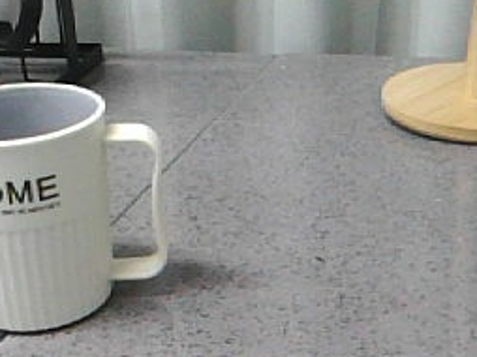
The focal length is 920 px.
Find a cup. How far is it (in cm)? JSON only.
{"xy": [17, 151], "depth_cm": 38.4}
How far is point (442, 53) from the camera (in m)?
0.75
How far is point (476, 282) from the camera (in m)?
0.44
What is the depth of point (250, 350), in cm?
41.0
